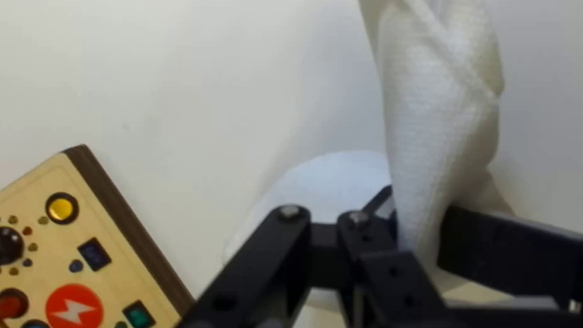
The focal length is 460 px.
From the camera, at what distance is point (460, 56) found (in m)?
0.129

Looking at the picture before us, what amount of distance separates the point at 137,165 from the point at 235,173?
7.2 cm

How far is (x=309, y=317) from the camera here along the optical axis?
1.155ft

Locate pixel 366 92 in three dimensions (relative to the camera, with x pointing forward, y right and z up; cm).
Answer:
(31.8, 5.3, 5.0)

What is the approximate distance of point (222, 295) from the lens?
10.0 cm

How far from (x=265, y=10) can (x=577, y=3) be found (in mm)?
212

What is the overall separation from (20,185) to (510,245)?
1.010ft

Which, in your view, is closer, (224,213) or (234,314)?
(234,314)

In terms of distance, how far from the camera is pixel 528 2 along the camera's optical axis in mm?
293

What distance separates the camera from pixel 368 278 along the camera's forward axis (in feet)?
0.320

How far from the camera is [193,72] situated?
1.082 feet

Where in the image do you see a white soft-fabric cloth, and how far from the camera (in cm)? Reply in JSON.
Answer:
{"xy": [432, 103], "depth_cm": 13.2}

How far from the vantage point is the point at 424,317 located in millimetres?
84

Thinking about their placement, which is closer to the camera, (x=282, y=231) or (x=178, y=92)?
(x=282, y=231)

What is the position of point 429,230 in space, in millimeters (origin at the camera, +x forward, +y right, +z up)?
(136, 42, -20)

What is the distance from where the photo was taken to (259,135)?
13.07 inches

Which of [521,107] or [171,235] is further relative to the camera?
[171,235]

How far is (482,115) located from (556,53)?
217 millimetres
